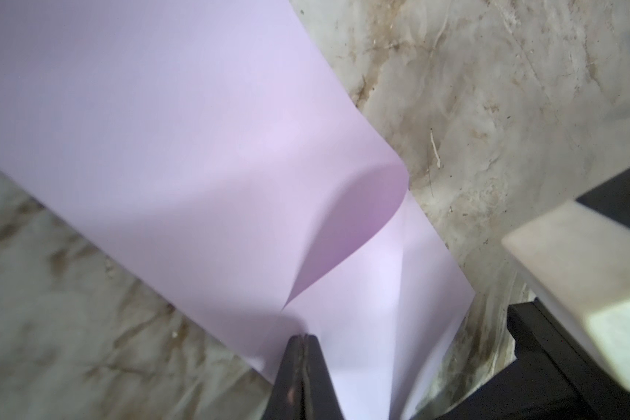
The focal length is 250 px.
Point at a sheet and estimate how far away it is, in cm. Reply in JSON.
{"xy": [148, 132], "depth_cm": 7.2}
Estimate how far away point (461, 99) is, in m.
0.139
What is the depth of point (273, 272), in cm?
9.1
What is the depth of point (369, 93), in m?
0.111
